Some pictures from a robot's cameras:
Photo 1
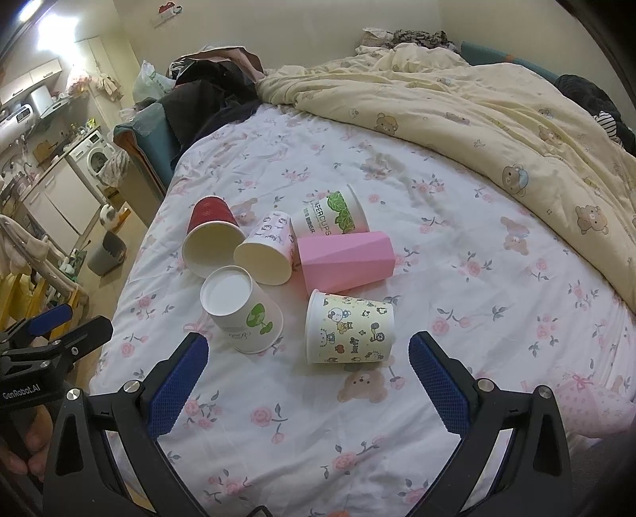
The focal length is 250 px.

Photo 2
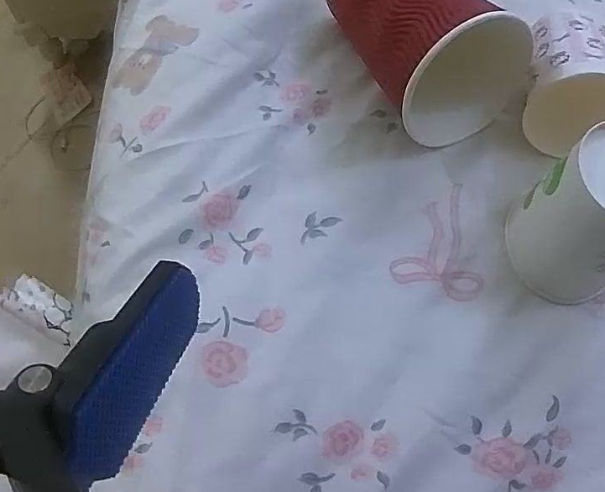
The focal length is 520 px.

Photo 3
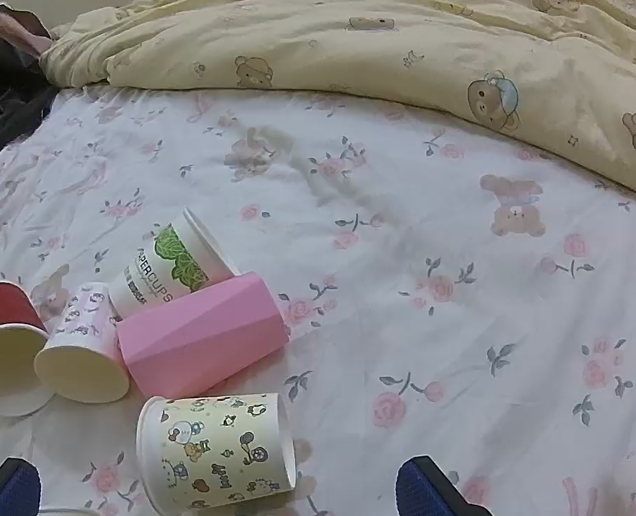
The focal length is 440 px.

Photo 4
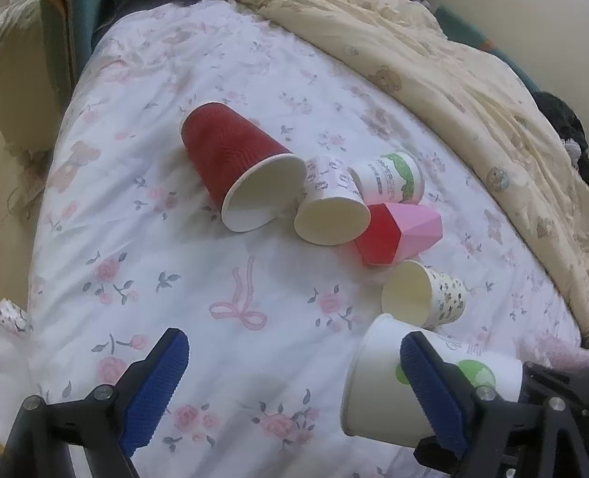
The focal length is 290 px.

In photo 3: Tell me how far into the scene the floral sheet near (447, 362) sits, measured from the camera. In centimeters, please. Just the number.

25.1

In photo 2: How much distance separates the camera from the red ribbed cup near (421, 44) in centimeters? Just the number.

22.7

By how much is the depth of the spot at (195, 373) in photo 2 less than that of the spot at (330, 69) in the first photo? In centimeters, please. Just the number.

70.3

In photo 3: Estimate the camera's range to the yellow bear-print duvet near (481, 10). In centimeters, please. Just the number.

44.5

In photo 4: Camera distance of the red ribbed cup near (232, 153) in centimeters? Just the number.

21.9

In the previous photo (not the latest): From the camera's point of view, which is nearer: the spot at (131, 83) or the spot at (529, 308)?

spot at (529, 308)

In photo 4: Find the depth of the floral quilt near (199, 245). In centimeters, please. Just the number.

24.3

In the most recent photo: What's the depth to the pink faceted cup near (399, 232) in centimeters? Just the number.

25.4

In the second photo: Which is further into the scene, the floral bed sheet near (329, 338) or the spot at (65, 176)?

spot at (65, 176)

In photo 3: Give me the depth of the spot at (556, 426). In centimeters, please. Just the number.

20.1

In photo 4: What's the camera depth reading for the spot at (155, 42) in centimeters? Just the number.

35.9

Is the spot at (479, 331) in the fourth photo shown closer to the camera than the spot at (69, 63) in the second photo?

Yes.

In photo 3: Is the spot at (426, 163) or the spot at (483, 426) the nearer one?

spot at (483, 426)

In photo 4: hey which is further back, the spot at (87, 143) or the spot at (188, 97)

spot at (188, 97)

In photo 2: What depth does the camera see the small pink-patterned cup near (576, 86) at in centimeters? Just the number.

22.8

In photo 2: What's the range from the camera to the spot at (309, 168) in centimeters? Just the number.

28.5

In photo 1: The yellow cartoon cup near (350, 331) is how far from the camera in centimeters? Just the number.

18.7

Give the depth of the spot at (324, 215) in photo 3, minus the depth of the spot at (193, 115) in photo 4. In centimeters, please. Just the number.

10.7

